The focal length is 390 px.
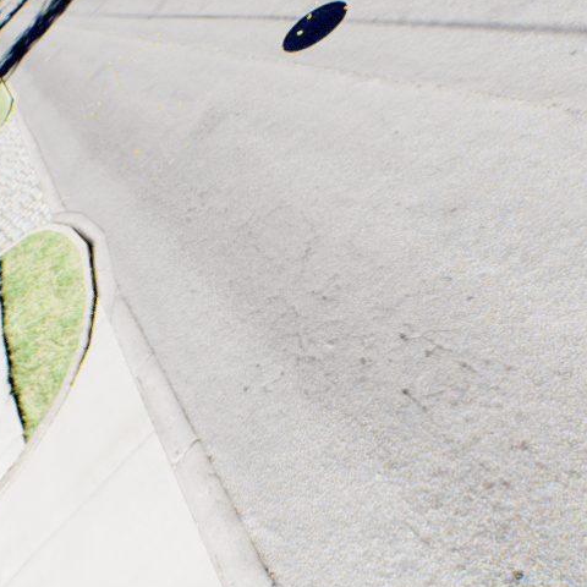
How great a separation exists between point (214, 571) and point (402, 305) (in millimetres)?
2583

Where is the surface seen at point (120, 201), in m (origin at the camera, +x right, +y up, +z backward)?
(-3.16, 1.66, -6.87)

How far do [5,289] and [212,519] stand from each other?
669 cm

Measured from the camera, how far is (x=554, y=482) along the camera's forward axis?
7.83ft

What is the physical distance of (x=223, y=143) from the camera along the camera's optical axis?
6.10 m

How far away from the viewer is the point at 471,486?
2534 mm

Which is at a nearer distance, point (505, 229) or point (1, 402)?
point (505, 229)

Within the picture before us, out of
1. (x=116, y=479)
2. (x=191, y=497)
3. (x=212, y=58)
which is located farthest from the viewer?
(x=212, y=58)

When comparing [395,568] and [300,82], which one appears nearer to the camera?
[395,568]

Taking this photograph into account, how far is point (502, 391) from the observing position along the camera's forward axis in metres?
2.73

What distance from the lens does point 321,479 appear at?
115 inches

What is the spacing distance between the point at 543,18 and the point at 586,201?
94.2 inches

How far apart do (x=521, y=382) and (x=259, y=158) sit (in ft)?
13.6

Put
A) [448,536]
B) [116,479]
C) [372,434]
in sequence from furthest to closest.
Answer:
[116,479], [372,434], [448,536]

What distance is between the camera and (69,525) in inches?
146

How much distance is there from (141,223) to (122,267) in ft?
2.74

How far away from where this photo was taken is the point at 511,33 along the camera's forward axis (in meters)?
4.40

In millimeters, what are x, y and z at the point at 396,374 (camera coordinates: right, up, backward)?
(778, -632, -3085)

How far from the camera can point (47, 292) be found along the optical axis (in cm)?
626

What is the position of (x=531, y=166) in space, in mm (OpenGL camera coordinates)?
(1948, 1041, -3501)

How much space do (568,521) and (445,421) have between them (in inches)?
30.8

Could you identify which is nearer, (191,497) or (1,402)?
(191,497)

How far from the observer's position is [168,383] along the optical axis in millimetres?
4087
